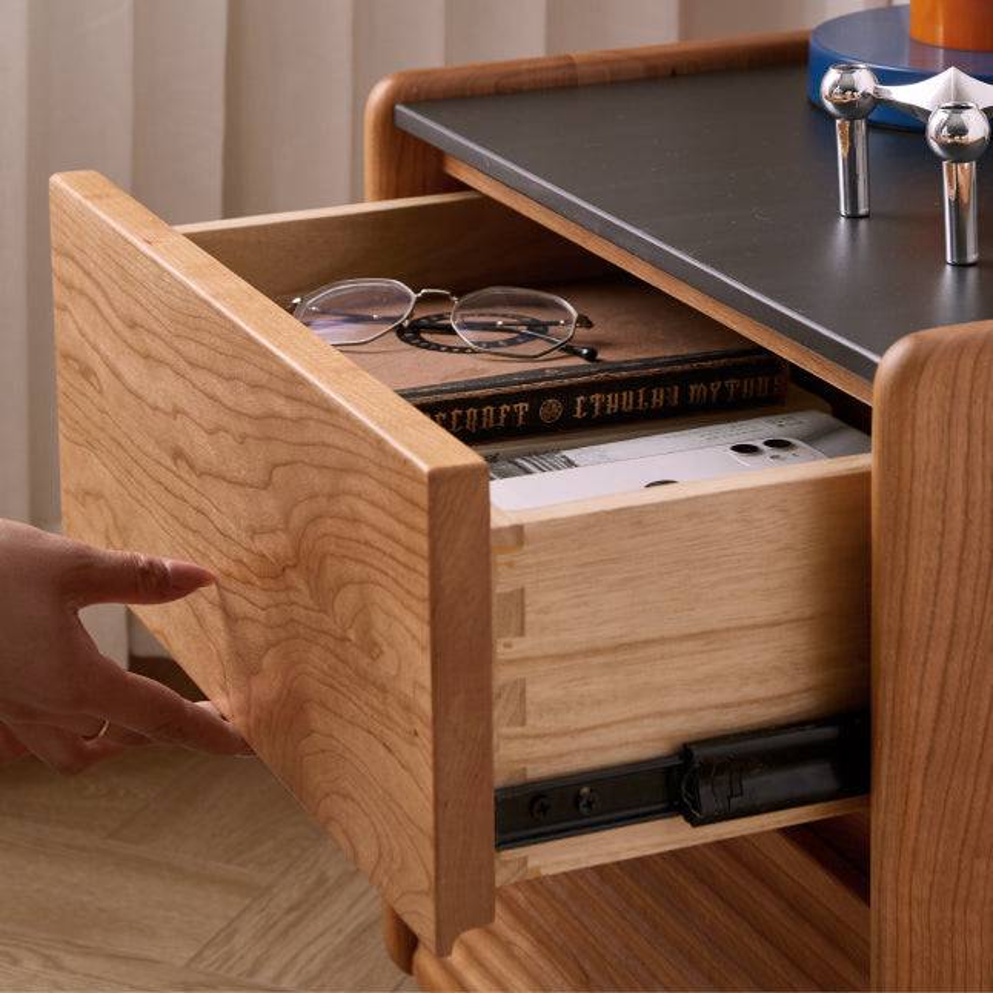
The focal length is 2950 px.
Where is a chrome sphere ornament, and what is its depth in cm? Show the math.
Position in the image: (850, 131)
Opposite edges: (847, 63), (855, 215)
Span in the image = √((855 − 847)² + (215 − 63)²) = 152 px
Physical span ≈ 6.3 cm
Distance from the camera = focal length × physical span ÷ span in the image = 2950 × 6.3 ÷ 152 = 122.3 cm
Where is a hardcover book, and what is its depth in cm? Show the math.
Position in the image: (577, 388)
Opposite edges: (349, 357), (777, 357)
Span in the image = 777 − 349 = 428 px
Physical span ≈ 19.2 cm
Distance from the camera = focal length × physical span ÷ span in the image = 2950 × 19.2 ÷ 428 = 132.3 cm
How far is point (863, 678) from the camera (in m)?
1.12
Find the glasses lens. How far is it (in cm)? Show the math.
Position in the image: (514, 320)
Opposite edges: (452, 317), (574, 323)
Span in the image = √((574 − 452)² + (323 − 317)²) = 122 px
Physical span ≈ 5.6 cm
Distance from the camera = focal length × physical span ÷ span in the image = 2950 × 5.6 ÷ 122 = 135.4 cm
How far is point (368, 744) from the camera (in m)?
1.11
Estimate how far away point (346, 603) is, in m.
1.11
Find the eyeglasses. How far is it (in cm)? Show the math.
Position in the image: (466, 317)
Opposite edges: (291, 305), (589, 326)
Span in the image = √((589 − 291)² + (326 − 305)²) = 299 px
Physical span ≈ 13.8 cm
Distance from the camera = focal length × physical span ÷ span in the image = 2950 × 13.8 ÷ 299 = 136.2 cm
